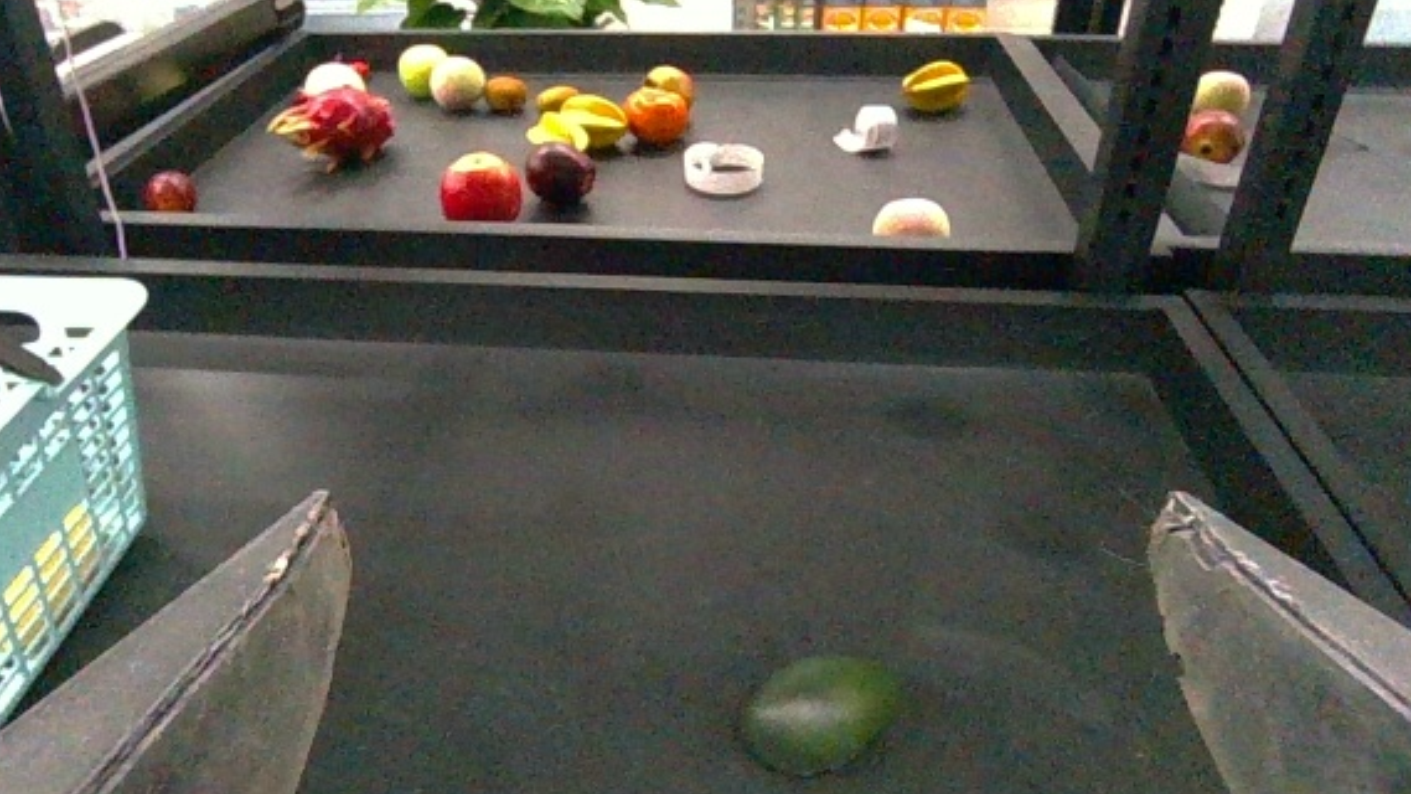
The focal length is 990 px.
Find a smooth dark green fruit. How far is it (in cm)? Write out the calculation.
Position in the image: (824, 713)
Endpoints: (747, 750), (894, 677)
Size in pixels = sqrt((894 - 747)**2 + (750 - 677)**2) = 164 px
Real size ~ 9.3 cm
Distance from the camera = focal length * real size / size in pixels = 990 * 9.3 / 164 = 56.1 cm
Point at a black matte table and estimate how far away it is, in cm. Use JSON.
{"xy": [596, 532], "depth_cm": 71.5}
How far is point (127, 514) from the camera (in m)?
0.67
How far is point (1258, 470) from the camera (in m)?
0.69
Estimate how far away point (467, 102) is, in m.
1.51
